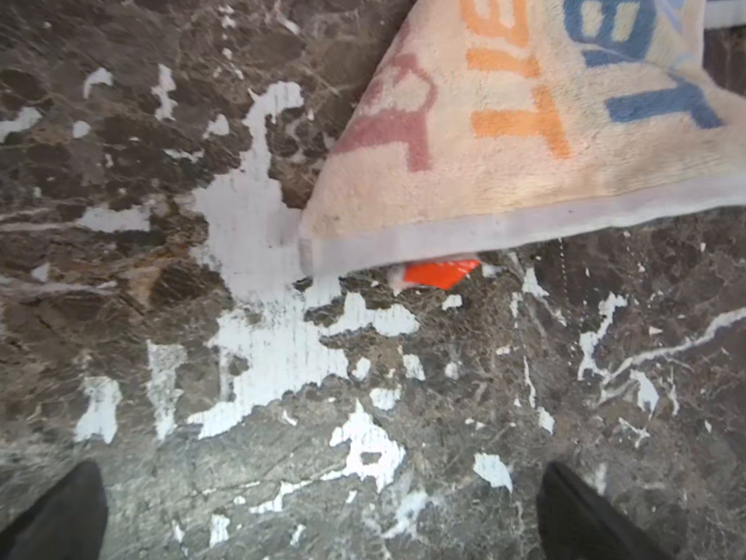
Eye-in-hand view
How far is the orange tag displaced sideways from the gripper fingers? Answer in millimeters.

56 millimeters right

